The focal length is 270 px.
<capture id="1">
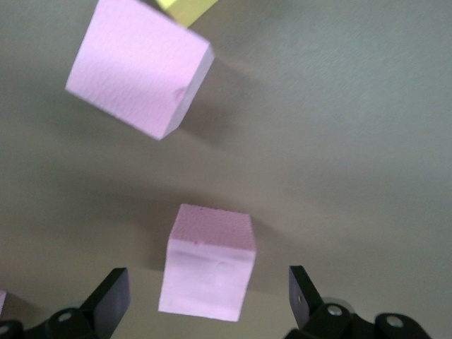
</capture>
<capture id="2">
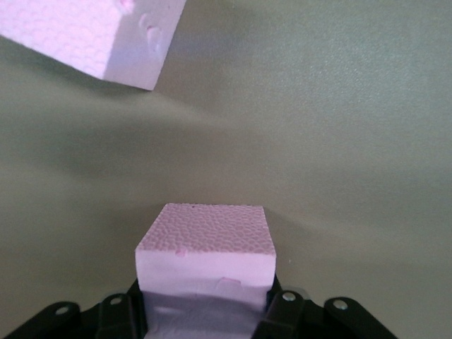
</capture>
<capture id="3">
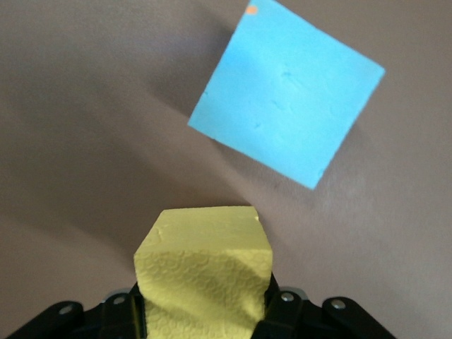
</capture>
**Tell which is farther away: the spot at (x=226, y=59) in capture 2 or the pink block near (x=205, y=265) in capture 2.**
The spot at (x=226, y=59) in capture 2

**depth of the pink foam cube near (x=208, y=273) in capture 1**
Roughly 7in

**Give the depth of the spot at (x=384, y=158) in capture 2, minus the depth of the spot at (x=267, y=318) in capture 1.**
-4in

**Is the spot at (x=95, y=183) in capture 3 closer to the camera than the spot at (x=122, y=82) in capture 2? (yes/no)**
No

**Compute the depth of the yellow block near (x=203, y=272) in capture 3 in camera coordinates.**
Roughly 5in

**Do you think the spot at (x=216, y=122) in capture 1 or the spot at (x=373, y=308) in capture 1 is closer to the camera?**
The spot at (x=216, y=122) in capture 1

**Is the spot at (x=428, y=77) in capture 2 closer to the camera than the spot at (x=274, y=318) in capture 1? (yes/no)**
Yes

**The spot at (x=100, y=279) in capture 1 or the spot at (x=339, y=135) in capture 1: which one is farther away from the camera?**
The spot at (x=100, y=279) in capture 1

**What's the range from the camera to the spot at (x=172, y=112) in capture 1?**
Roughly 6in

